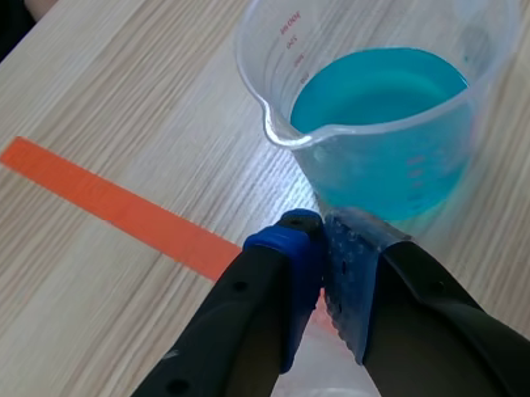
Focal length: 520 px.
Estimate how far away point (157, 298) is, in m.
0.24
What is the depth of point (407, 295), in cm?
8.8
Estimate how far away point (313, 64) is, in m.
0.23
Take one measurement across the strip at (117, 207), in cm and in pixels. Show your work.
Physical size ~ 2.0 cm
Edge pixels: (110, 223), (126, 190)
Apparent size = sqrt((126 - 110)**2 + (223 - 190)**2) = 37 px
